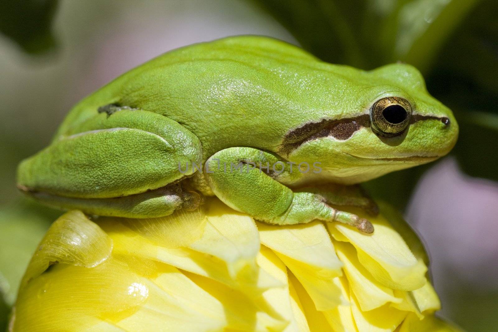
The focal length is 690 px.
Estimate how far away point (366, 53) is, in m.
0.075
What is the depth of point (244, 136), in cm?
6.5
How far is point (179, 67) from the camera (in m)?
0.065
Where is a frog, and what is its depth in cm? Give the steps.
Location: (241, 137)
Edges: (20, 164), (453, 119)
Apparent size = √((453 − 20)² + (164 − 119)²) = 435 px
Physical size ≈ 4.1 cm
Distance from the camera = focal length × physical size ÷ apparent size = 690 × 4.1 ÷ 435 = 6.5 cm
